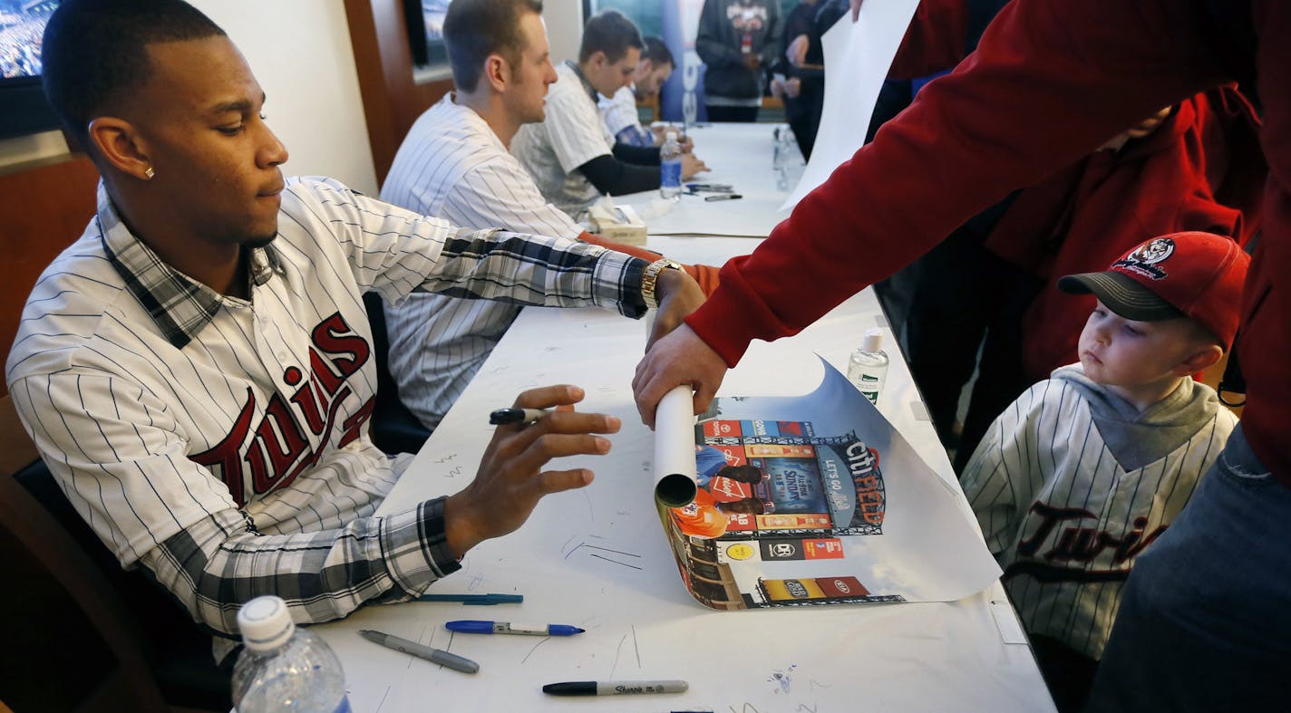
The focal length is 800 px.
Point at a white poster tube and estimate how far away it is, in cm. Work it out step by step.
Location: (675, 448)
Opposite edges: (674, 507), (676, 387)
Span in pixels = √((676 − 674)² + (507 − 387)²) = 120 px
True span ≈ 12.1 cm
Depth = focal length × true span / span in pixels = 800 × 12.1 / 120 = 80.7 cm
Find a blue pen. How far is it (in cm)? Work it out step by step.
Location: (510, 628)
Opposite edges: (444, 625), (582, 631)
Span in pixels = √((582 − 444)² + (631 − 625)²) = 138 px
True span ≈ 13.5 cm
Depth = focal length × true span / span in pixels = 800 × 13.5 / 138 = 78.3 cm
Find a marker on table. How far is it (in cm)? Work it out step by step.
Location: (615, 688)
Opposite edges: (542, 688), (690, 686)
Span in pixels = √((690 − 542)² + (688 − 686)²) = 148 px
True span ≈ 13.3 cm
Depth = focal length × true span / span in pixels = 800 × 13.3 / 148 = 71.9 cm
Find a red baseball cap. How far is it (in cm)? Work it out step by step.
Location: (1174, 283)
Opposite edges: (1057, 283), (1244, 283)
Span in pixels = 1244 − 1057 = 187 px
True span ≈ 25.0 cm
Depth = focal length × true span / span in pixels = 800 × 25.0 / 187 = 107.0 cm
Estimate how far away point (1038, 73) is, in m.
0.818
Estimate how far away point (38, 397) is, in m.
0.791
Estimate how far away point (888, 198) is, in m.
0.900
